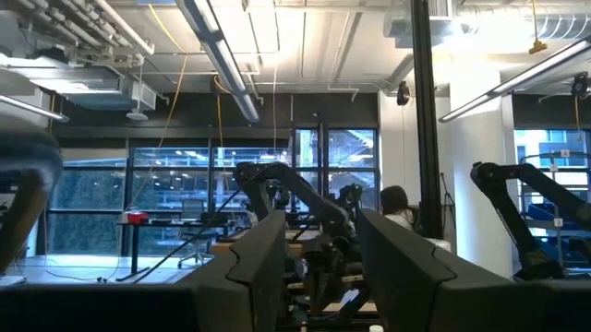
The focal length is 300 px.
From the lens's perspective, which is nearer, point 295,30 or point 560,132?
point 295,30

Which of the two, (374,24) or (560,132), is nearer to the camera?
(374,24)

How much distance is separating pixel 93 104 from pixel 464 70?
5.574 meters

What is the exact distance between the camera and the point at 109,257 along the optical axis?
4.691 metres

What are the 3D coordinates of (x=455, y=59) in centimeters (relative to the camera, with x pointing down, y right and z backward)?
(-145.8, 210.6, -394.5)

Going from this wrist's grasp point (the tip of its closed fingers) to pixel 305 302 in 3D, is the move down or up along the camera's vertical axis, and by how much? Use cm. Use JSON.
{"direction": "down", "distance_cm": 30.7}

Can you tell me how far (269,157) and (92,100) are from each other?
2.902 meters

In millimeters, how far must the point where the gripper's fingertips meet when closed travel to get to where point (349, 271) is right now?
516

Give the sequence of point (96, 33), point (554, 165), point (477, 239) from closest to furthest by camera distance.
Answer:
point (96, 33) → point (477, 239) → point (554, 165)

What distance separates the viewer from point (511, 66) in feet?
12.638

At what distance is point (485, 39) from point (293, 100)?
2951 millimetres

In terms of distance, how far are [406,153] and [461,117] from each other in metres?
0.958

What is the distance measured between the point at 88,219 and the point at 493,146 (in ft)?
20.409

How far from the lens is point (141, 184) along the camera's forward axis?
492.4 cm

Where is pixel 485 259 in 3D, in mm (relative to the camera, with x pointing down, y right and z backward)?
(1207, 2498, -3938)

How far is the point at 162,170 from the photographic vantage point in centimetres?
495.8

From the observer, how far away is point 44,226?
189.50 inches

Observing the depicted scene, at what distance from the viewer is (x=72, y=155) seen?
4.967 meters

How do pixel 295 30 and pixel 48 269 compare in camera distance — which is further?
pixel 48 269

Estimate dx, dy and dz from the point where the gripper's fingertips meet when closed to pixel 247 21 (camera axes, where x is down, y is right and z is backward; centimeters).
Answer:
(-166.0, -57.1, -320.2)

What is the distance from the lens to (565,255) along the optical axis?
399.6 centimetres

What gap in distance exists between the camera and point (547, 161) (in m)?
4.700

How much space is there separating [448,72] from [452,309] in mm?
4612

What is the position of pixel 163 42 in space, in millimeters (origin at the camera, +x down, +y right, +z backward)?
(-1599, -1692, -3761)

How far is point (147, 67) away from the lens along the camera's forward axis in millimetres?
4315

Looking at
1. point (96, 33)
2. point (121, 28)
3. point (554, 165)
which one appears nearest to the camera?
point (121, 28)

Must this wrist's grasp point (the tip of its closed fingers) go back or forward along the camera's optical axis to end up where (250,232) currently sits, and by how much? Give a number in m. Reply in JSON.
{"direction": "back", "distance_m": 0.027}
